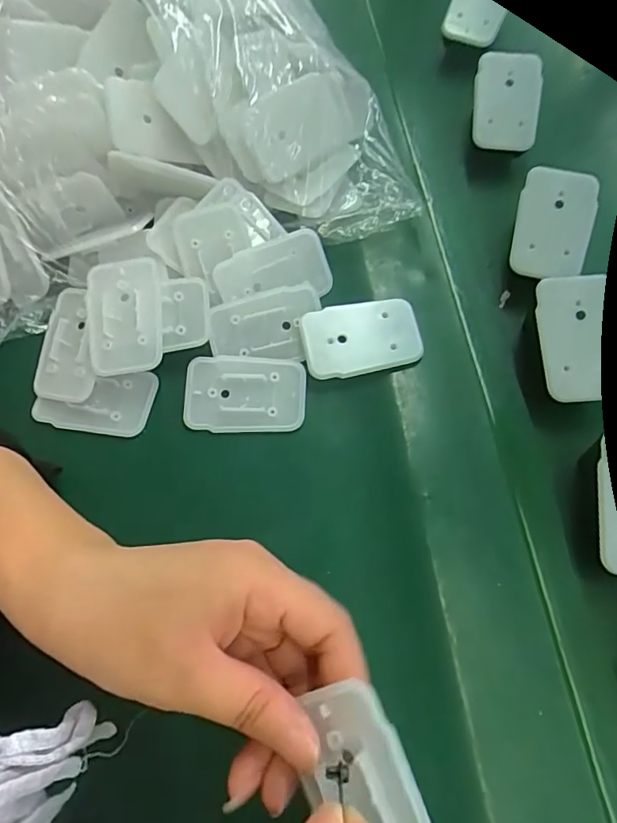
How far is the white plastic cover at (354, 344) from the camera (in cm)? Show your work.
Edge pixels: (303, 349), (417, 325)
Real span ≈ 6.8 cm
Span in the image = √((417 - 303)² + (349 - 325)²) = 116 px
Focal length ≈ 520 px
Depth = focal length · real span / span in the image = 520 · 6.8 / 116 = 30.5 cm
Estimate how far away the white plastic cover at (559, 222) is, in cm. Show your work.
Edge pixels: (561, 169), (541, 279)
Real span ≈ 6.5 cm
Span in the image = √((561 - 541)² + (279 - 169)²) = 112 px
Depth = focal length · real span / span in the image = 520 · 6.5 / 112 = 30.2 cm
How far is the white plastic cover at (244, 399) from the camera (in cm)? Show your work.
Edge pixels: (184, 394), (305, 394)
Real span ≈ 7.0 cm
Span in the image = 305 - 184 = 121 px
Depth = focal length · real span / span in the image = 520 · 7.0 / 121 = 30.1 cm
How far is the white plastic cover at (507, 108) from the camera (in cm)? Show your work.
Edge pixels: (507, 52), (507, 151)
Real span ≈ 6.6 cm
Span in the image = 151 - 52 = 99 px
Depth = focal length · real span / span in the image = 520 · 6.6 / 99 = 34.7 cm
